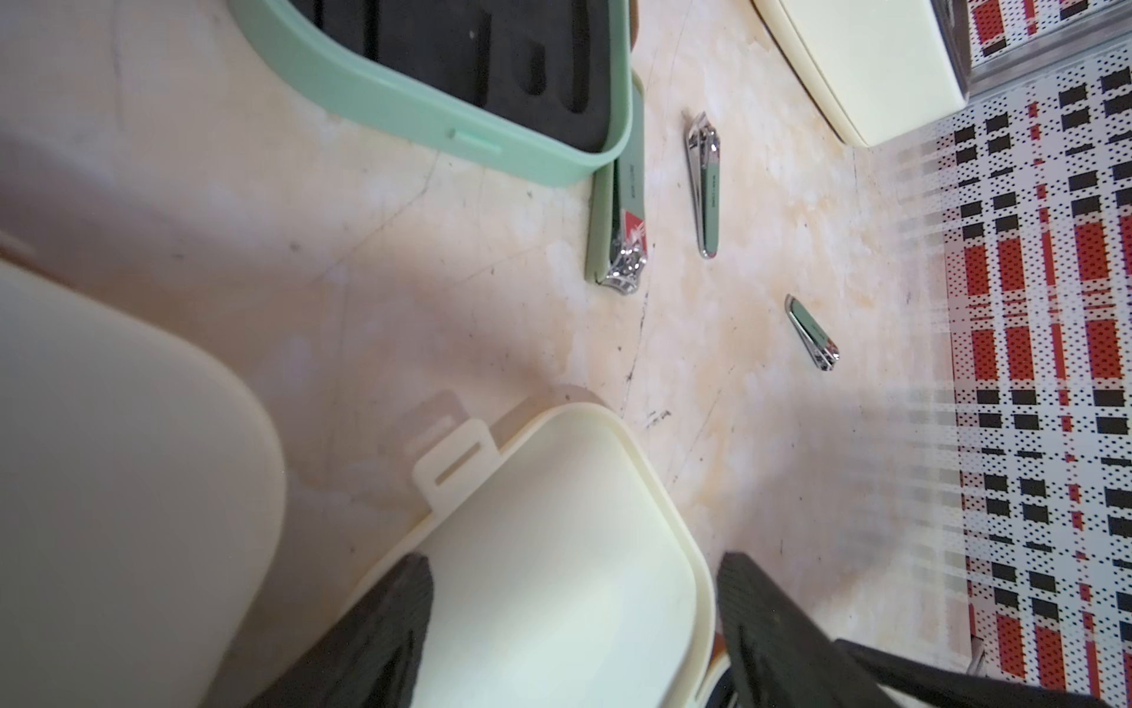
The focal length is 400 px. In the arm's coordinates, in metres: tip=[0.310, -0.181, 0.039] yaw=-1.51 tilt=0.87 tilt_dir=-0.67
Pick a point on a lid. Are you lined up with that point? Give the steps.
Lid: at (575, 598)
Spot straight below the gripper: (517, 547)
Error right in the picture ≈ 0.021 m
Error up in the picture ≈ -0.018 m
Picture right, in the arm's axes = (cos(yaw), sin(yaw)) = (cos(-1.51), sin(-1.51)) = (0.061, -0.998)
Picture up, in the arm's axes = (-sin(yaw), cos(yaw)) = (0.998, 0.061)
Move = error right × picture right + error up × picture up = 0.021 × (0.061, -0.998) + (-0.018) × (0.998, 0.061) = (-0.017, -0.022) m
Target = tip + move = (0.310, -0.181) + (-0.017, -0.022) = (0.293, -0.203) m
Length of the move = √((-0.017)² + (-0.022)²) = 0.028 m
Lined up (within 0.02 m)? 0.028 ≥ 0.02, so no
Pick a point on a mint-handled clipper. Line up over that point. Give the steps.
Mint-handled clipper: at (701, 143)
Spot straight below the gripper: (517, 547)
Error right in the picture ≈ 0.087 m
Error up in the picture ≈ 0.148 m
Picture right, in the arm's axes = (cos(yaw), sin(yaw)) = (cos(-1.51), sin(-1.51)) = (0.061, -0.998)
Picture up, in the arm's axes = (-sin(yaw), cos(yaw)) = (0.998, 0.061)
Move = error right × picture right + error up × picture up = 0.087 × (0.061, -0.998) + 0.148 × (0.998, 0.061) = (0.153, -0.078) m
Target = tip + move = (0.310, -0.181) + (0.153, -0.078) = (0.463, -0.259) m
Length of the move = √(0.153² + (-0.078)²) = 0.172 m
Lined up already (within 0.02 m)? 0.172 ≥ 0.02, so no
